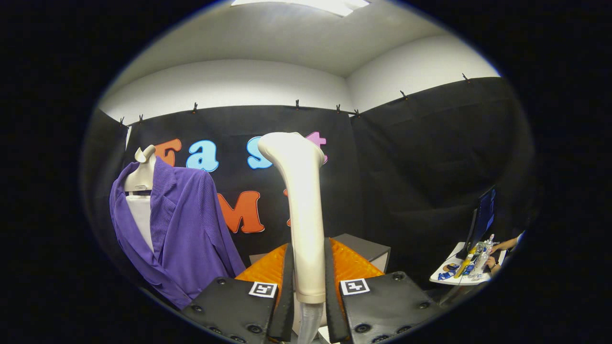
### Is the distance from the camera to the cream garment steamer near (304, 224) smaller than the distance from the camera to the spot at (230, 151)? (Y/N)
Y

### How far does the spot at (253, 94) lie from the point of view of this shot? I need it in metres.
1.596 m

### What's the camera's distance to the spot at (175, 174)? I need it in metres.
0.285 m

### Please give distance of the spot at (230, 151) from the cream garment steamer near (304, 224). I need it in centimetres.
99.9 cm

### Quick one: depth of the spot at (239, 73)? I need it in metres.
1.523 m

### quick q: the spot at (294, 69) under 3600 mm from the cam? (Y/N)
Y

